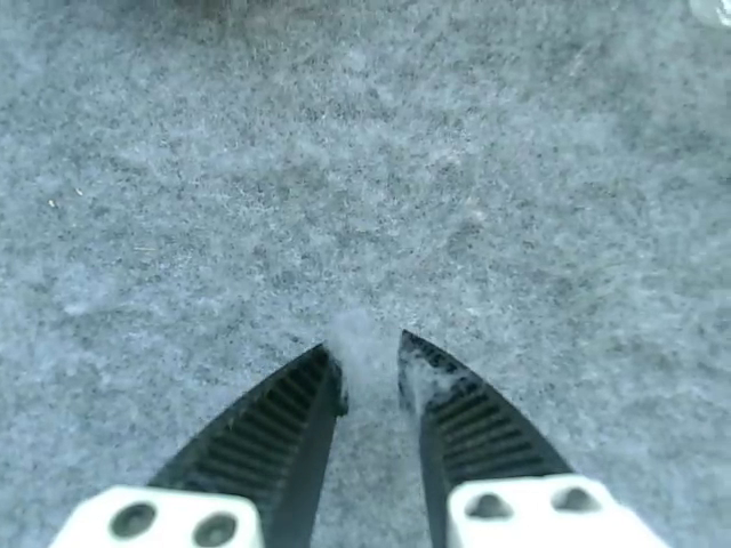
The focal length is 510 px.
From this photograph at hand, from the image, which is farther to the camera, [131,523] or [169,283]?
[169,283]

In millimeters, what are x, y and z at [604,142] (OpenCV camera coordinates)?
(63, -34, 136)

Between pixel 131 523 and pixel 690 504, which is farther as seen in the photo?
pixel 690 504

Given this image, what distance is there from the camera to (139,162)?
145mm

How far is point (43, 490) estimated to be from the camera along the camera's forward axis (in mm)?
140

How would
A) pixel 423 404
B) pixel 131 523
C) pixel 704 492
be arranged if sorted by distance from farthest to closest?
pixel 704 492
pixel 423 404
pixel 131 523

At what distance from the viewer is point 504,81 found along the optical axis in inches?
5.48

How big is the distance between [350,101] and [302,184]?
0.087 feet

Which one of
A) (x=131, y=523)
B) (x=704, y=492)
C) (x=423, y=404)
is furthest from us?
(x=704, y=492)

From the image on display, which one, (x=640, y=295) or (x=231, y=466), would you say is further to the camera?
(x=640, y=295)

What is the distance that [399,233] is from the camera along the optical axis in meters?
0.138

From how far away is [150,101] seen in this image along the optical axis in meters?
0.147

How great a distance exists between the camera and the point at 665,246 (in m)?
0.133

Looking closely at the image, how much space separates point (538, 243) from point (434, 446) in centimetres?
6.5

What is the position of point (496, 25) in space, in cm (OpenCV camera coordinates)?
(3.6, -6.7, 14.0)

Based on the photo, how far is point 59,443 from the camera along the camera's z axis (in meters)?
0.141

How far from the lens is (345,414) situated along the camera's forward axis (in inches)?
5.31

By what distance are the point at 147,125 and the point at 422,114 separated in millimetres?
77

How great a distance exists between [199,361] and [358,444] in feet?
0.158

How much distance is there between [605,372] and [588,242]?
33mm

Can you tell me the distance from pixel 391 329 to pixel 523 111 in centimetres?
6.8

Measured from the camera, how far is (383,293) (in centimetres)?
13.7

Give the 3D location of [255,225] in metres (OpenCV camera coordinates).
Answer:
(-0.030, -0.013, 0.141)
